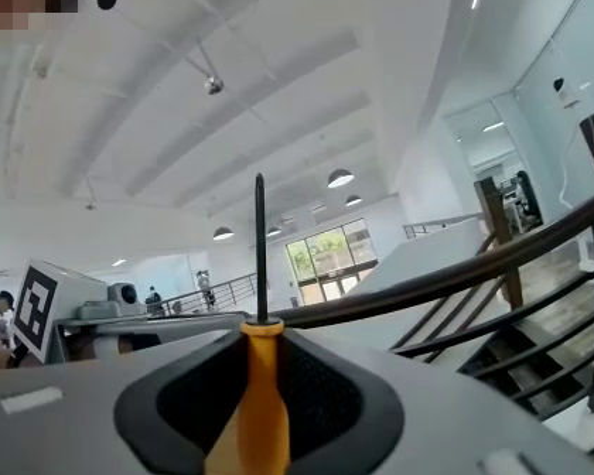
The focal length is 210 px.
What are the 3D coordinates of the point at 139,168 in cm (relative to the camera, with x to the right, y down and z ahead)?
(-327.8, -144.1, 363.9)

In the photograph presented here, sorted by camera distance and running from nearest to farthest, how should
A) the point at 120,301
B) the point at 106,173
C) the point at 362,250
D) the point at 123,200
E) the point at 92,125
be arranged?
the point at 120,301 → the point at 92,125 → the point at 106,173 → the point at 123,200 → the point at 362,250

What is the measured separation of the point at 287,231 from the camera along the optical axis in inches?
290.56

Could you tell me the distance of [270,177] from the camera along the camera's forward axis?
19.299ft

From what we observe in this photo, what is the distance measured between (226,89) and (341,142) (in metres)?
3.42

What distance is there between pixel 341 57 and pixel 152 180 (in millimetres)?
4426

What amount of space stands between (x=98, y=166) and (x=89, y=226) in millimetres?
1514

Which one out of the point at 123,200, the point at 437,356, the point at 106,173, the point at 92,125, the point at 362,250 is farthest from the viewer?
the point at 362,250

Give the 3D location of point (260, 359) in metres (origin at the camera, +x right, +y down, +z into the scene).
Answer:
(-0.017, 0.064, 0.103)

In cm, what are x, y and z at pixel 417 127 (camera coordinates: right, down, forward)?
(165.8, -143.2, 254.6)

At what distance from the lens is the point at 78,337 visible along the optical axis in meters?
0.10

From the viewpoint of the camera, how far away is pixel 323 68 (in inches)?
114.83

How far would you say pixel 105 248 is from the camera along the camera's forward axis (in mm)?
3714

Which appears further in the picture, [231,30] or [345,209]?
[345,209]

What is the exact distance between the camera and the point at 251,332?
0.337 ft

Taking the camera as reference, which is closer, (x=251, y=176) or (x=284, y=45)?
(x=284, y=45)

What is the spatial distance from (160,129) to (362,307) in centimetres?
401.9

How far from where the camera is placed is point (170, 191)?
4.79 m

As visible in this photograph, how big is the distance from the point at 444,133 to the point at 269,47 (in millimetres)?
2772

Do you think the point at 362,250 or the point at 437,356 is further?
the point at 362,250

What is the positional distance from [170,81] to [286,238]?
5.85m

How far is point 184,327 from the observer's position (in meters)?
0.12

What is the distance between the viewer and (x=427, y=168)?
341.5cm
